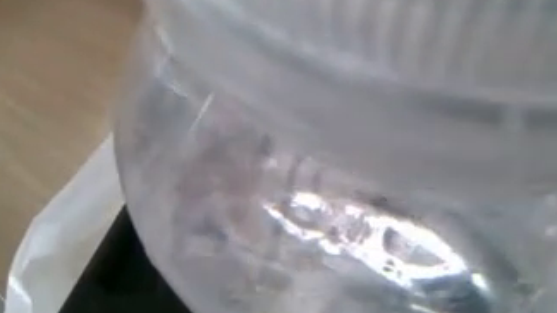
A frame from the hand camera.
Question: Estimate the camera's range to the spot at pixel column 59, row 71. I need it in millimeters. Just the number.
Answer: 569

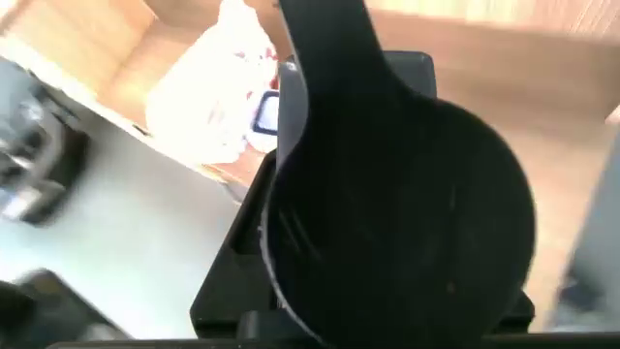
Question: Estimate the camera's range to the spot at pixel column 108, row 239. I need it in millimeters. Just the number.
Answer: 1657

